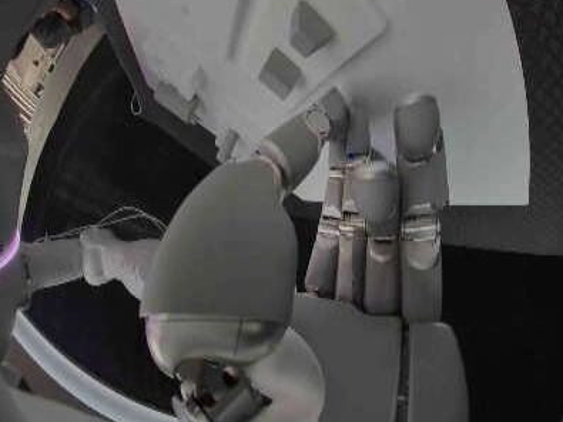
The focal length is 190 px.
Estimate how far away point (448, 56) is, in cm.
7.0
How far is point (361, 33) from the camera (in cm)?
7.8
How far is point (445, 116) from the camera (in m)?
0.094
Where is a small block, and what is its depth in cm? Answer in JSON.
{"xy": [280, 73], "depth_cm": 10.6}
